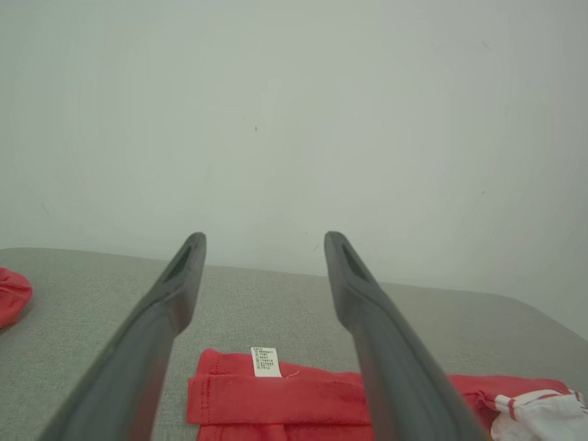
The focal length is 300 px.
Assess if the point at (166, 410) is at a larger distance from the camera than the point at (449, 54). No.
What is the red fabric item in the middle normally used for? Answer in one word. Wearing
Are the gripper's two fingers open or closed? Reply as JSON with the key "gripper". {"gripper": "open"}
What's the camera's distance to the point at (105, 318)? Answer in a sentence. The depth is 11.8 inches.
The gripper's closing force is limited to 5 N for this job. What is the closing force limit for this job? 5 N
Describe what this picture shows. Two gripper fingers reach toward a red garment with a white tag on a grey surface, with another bit of red fabric at the left, some white fabric at the right and a plain pale wall behind.
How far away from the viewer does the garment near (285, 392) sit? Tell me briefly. Depth: 9.5 inches.
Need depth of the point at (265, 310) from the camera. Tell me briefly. 15.1 inches.
